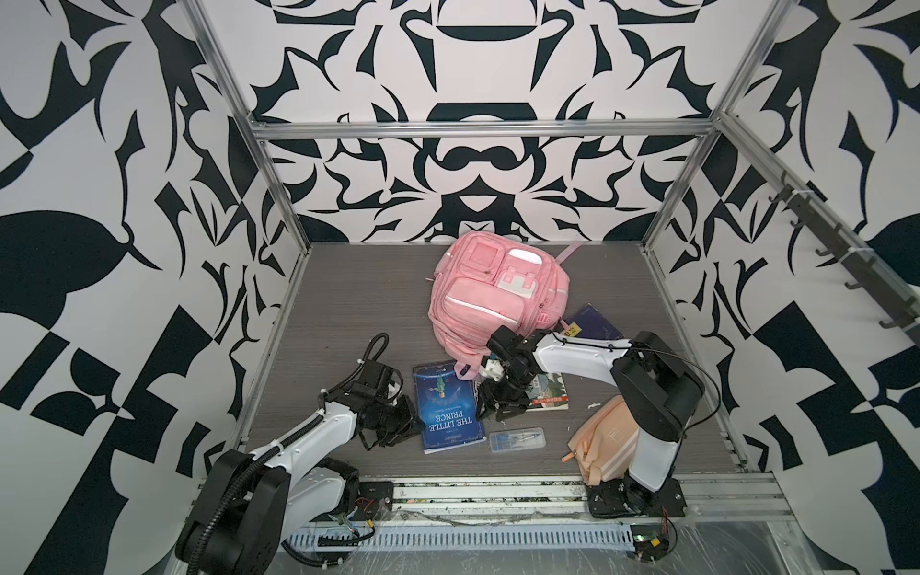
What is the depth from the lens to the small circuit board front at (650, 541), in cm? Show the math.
Physical size ≈ 6.7 cm
Edge pixels: (633, 541), (668, 541)
Apparent size = 668 − 633 = 35 px
Focal length ≈ 360 px
Distance = focal length × physical size / apparent size = 360 × 6.7 / 35 = 68.9 cm
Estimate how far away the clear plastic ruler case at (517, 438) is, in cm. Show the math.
Physical size ≈ 13.1 cm
Edge pixels: (489, 442), (545, 435)
Apparent size = √((545 − 489)² + (442 − 435)²) = 56 px
Distance = focal length × physical size / apparent size = 360 × 13.1 / 56 = 84.2 cm
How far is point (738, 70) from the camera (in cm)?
85.3
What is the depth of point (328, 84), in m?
0.88
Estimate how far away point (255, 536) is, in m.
0.40
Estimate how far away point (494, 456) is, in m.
0.81
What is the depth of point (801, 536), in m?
0.72
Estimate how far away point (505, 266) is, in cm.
110.7
